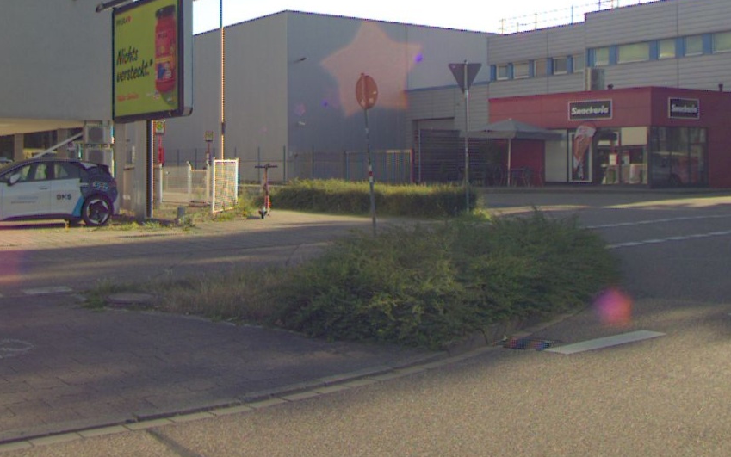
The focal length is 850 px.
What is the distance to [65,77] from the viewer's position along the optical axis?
22.8m

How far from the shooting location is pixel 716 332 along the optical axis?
8.04 metres

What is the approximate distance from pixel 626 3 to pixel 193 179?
89.5 feet

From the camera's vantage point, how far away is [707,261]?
42.6ft

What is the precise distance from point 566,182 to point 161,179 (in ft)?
53.1

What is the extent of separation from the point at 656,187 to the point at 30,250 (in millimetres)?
28198

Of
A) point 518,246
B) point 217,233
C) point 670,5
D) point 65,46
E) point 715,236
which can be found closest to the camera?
point 518,246

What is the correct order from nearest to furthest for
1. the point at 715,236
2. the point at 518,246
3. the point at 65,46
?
1. the point at 518,246
2. the point at 715,236
3. the point at 65,46

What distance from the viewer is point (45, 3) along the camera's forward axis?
2228 centimetres

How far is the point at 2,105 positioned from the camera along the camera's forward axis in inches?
854

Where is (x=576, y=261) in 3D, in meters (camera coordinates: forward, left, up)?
(11.24, -2.56, -0.36)

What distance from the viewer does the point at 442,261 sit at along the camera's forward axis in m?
9.10

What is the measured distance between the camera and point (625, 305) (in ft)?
30.9

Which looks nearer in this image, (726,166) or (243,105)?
(726,166)

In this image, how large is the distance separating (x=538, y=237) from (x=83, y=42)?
1635 cm

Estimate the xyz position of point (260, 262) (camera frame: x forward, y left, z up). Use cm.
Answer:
(1090, 137, -41)

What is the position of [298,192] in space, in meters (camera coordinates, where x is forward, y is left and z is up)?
(25.75, 2.09, 1.06)

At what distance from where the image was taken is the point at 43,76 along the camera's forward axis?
881 inches

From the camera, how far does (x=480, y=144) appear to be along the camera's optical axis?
1578 inches

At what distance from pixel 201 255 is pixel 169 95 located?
7848 millimetres

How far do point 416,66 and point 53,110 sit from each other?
41185 millimetres

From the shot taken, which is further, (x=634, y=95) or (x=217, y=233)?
(x=634, y=95)

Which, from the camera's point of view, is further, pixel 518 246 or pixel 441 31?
pixel 441 31
